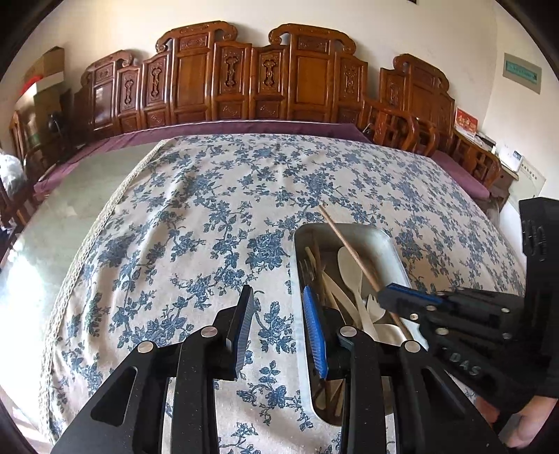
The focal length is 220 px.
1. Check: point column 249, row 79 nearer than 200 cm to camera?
Yes.
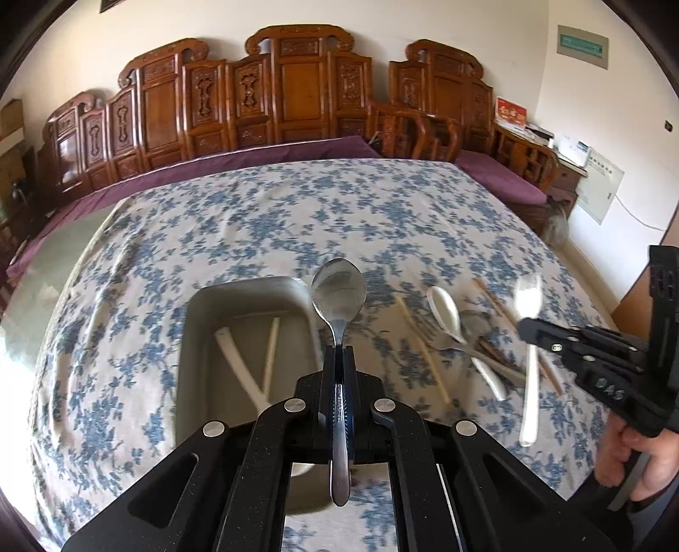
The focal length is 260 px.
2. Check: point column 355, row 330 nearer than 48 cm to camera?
Yes.
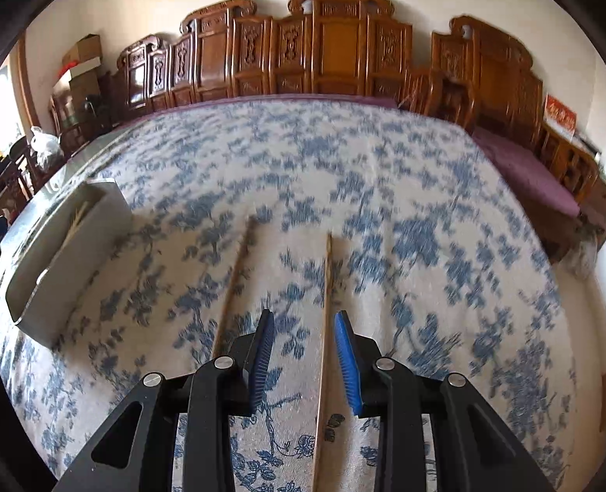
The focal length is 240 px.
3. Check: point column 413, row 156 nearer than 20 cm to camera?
No.
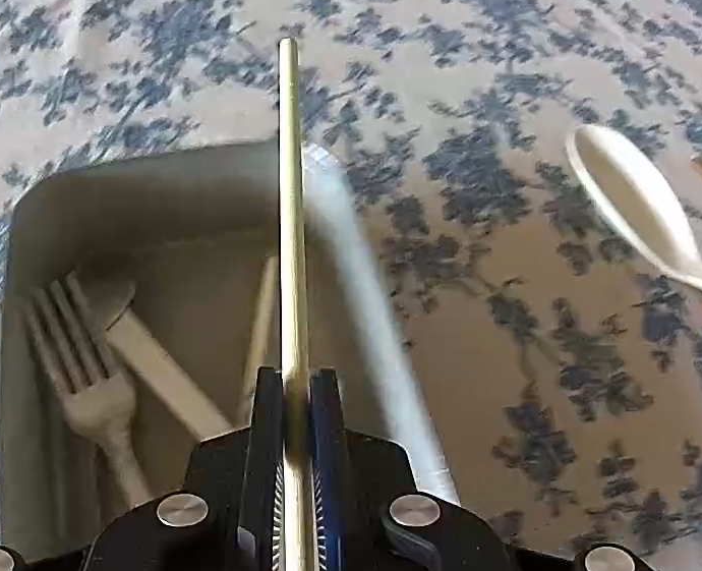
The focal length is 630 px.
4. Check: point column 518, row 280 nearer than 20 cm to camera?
No.
